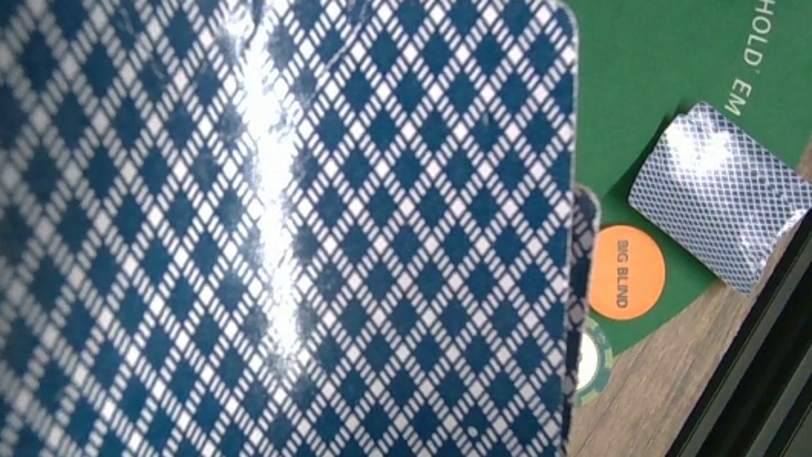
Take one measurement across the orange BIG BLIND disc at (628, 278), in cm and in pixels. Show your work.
Actual size ≈ 4.8 cm
Opposite edges: (628, 226), (628, 319)
Apparent size = 319 - 226 = 93 px
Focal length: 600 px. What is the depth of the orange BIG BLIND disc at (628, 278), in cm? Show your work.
Distance from the camera = focal length × actual size / apparent size = 600 × 4.8 / 93 = 31.0 cm
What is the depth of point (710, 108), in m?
0.30
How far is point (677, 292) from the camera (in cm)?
31.2
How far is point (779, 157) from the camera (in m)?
0.32
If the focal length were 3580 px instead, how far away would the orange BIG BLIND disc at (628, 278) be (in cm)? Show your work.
Distance from the camera = focal length × actual size / apparent size = 3580 × 4.8 / 93 = 184.8 cm
